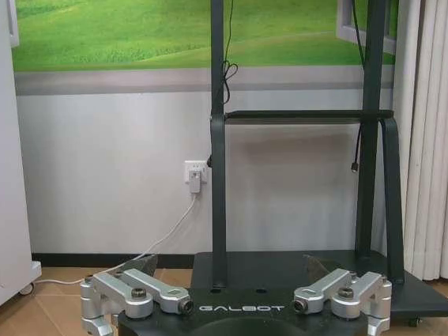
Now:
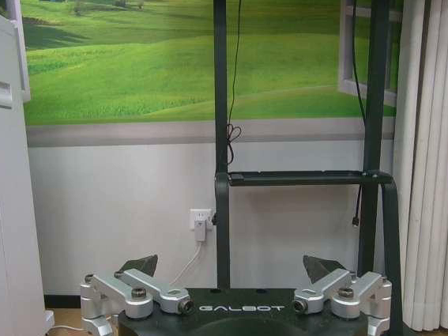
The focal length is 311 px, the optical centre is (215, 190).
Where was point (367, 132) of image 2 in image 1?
[366, 77]
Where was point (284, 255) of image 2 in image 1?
[281, 210]
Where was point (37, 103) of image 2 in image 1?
[26, 48]
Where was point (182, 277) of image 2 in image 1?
[175, 232]
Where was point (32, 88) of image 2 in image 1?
[20, 32]
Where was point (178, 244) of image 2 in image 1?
[171, 198]
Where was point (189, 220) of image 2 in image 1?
[183, 172]
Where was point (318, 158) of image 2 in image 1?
[316, 107]
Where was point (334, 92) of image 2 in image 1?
[333, 38]
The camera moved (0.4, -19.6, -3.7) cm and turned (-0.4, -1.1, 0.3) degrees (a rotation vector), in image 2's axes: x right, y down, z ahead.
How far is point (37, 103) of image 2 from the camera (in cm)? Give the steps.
In image 1: (26, 48)
Lens distortion: small
Corrected for the turn = (26, 48) rotated by (0.4, 1.1, -0.3) degrees = (33, 48)
Parallax in y = 48 - 103 = -55 px
Pixels from centre = 48 - 190 = -142 px
Depth = (focal length * move down - pixels from centre * move ahead) / parallax = (311 * (-19.6) - (-142) * (-3.7)) / (-55) = (-6095.6 - 525.4) / (-55) = -6621 / (-55) = 120.4 cm
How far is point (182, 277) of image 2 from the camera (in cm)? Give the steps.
In image 1: (175, 232)
Lens distortion: small
Corrected for the turn = (175, 232) rotated by (0.4, 1.1, -0.3) degrees = (181, 230)
Parallax in y = 230 - 277 = -47 px
Pixels from centre = 230 - 190 = 40 px
Depth = (focal length * move down - pixels from centre * move ahead) / parallax = (311 * (-19.6) - 40 * (-3.7)) / (-47) = (-6095.6 - (-148)) / (-47) = -5947.6 / (-47) = 126.5 cm
